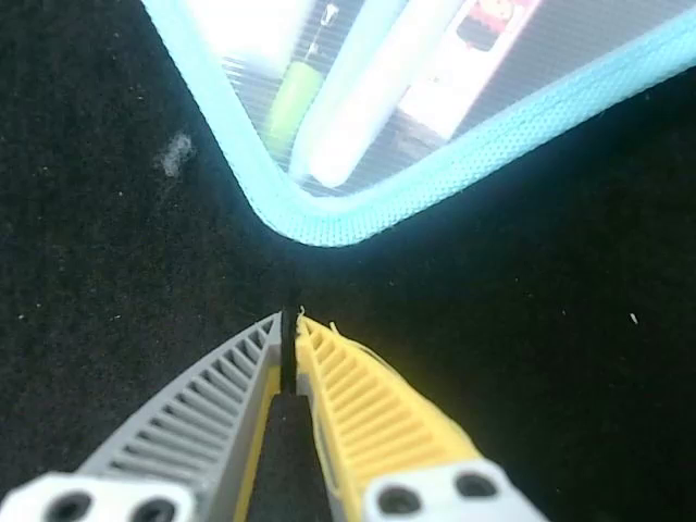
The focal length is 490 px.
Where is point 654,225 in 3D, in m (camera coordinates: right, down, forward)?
(0.088, -0.008, 0.138)

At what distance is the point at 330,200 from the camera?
14.2cm

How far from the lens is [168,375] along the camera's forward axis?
145 mm

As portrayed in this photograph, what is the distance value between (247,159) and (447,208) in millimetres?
60

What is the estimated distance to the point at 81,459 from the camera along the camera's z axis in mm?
146

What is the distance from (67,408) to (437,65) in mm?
149

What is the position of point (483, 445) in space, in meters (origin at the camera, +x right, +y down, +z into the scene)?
(0.040, 0.052, 0.135)

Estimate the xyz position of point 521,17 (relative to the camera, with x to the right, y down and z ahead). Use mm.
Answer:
(54, -69, 145)

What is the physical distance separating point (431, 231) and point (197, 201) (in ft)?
0.230

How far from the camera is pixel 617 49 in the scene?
140mm

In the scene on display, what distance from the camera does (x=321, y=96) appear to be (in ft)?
0.484

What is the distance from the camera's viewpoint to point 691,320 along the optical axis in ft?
0.440

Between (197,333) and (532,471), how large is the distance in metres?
0.101

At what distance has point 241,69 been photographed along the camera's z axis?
15.1 cm

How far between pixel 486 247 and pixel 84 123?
12.9 centimetres

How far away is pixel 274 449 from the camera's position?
13.9 centimetres

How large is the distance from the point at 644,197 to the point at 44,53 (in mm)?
188

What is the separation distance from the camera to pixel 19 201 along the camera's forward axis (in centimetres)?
15.5
